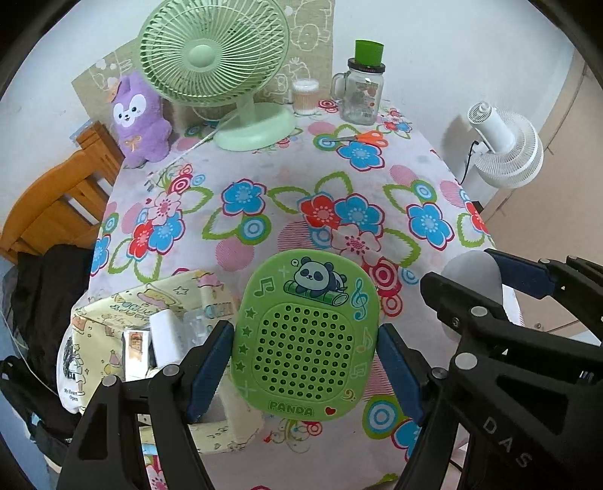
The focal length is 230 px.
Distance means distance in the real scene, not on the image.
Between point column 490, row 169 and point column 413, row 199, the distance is 475 millimetres.
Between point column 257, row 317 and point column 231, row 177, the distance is 316 millimetres.
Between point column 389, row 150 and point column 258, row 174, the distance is 247 millimetres.
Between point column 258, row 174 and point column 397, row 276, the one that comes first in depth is point column 397, row 276.
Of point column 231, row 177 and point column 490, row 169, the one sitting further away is point column 490, row 169.
